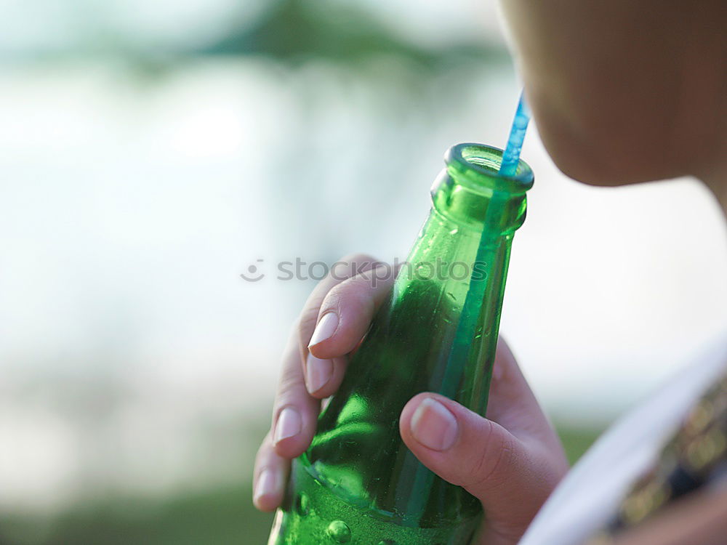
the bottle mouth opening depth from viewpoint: 34 centimetres.
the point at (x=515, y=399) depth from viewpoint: 40 centimetres.
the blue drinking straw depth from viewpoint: 34 centimetres.
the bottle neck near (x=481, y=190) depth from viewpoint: 34 centimetres.
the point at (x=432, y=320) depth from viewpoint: 35 centimetres.
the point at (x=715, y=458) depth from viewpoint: 25 centimetres.
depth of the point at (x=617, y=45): 30 centimetres.
